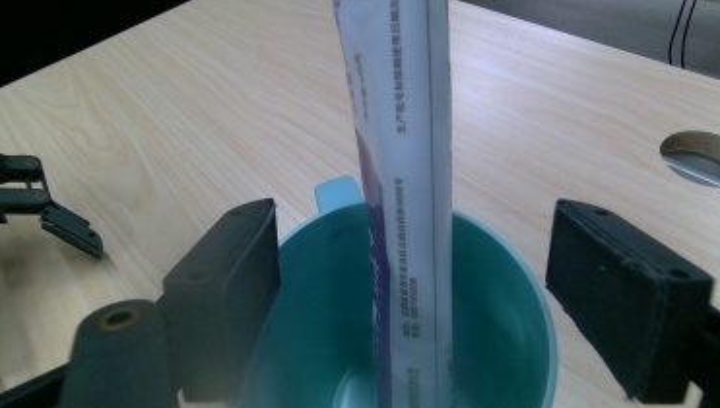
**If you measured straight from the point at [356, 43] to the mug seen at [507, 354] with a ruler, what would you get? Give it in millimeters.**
108 mm

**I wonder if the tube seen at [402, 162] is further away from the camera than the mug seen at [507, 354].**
no

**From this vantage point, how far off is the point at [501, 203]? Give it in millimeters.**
255 mm

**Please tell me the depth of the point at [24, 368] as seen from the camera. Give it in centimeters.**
23.5 cm

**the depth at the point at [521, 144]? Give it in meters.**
0.286 m

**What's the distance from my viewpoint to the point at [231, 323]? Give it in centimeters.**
7.0 cm

